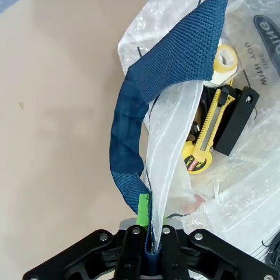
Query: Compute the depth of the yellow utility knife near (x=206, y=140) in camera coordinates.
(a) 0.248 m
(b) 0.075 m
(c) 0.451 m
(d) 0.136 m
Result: a
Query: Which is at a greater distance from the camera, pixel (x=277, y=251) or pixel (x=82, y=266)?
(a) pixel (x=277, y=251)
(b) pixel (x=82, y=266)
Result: a
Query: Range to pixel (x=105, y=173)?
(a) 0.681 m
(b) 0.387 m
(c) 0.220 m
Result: b
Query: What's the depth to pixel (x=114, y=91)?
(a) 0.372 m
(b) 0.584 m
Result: a
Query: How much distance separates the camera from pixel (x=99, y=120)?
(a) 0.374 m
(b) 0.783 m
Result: a
